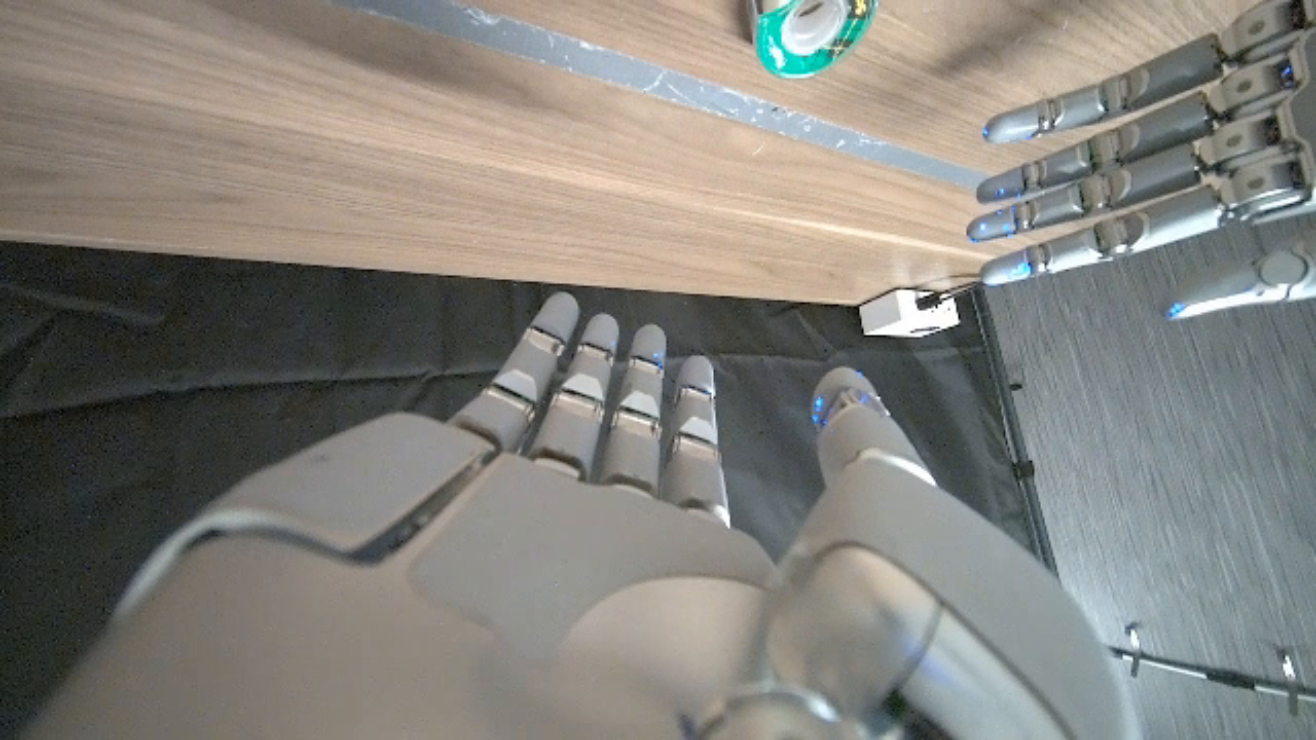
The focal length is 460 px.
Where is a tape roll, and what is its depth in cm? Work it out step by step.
Pixel: (807, 29)
Edge pixels: (755, 39), (860, 39)
Size in the image = 860 - 755 = 105 px
Actual size ≈ 5.3 cm
Distance from the camera = focal length * actual size / size in the image = 460 * 5.3 / 105 = 23.2 cm
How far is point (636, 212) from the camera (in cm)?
38.2
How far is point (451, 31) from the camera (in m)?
0.214
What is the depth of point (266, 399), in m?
0.392
